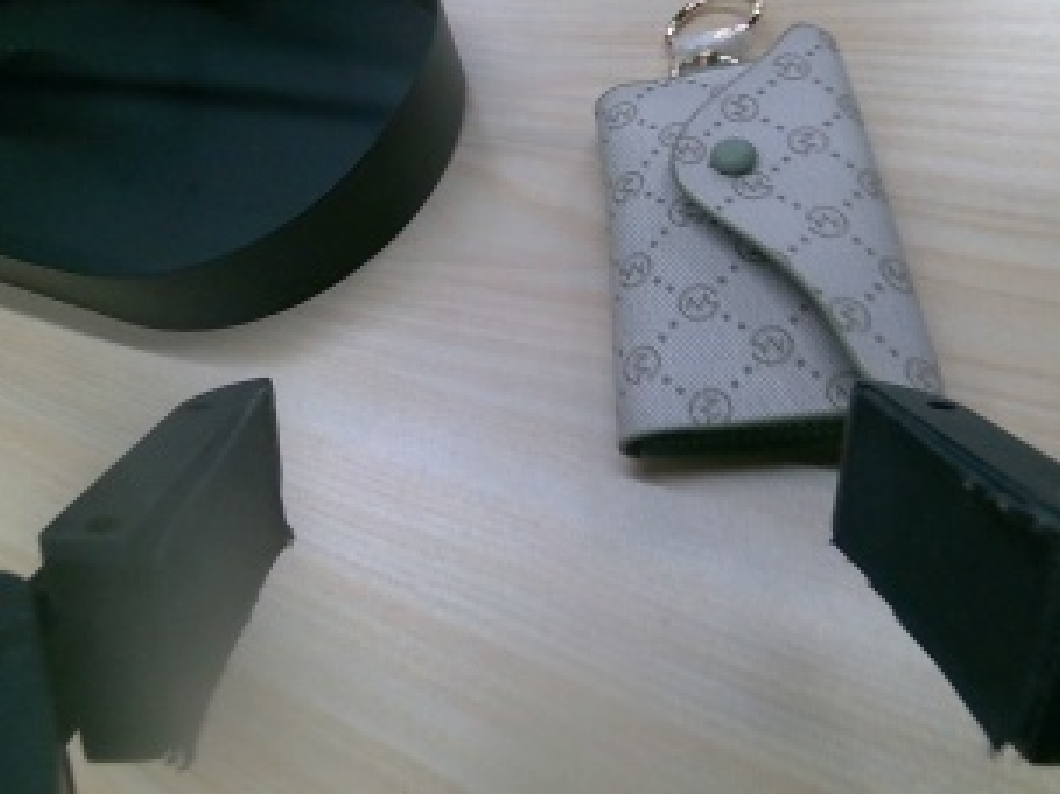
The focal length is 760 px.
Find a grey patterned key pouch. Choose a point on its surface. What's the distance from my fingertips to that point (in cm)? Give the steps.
Where the fingertips would meet: at (552, 418), depth ≈ 11.2 cm
Grey patterned key pouch: at (764, 309), depth ≈ 16.2 cm
Forward = object depth - fingertip depth = 16.2 - 11.2 = 5.0 cm
Right of the fingertips ≈ 4.9 cm
Down from the fingertips ≈ -2.0 cm
Distance = √(forward² + right² + down²) = √(5.0² + 4.9² + (-2.0)²) = 7.3 cm
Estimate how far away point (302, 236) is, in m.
0.200
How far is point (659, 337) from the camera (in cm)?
16.6
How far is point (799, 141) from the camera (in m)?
0.174
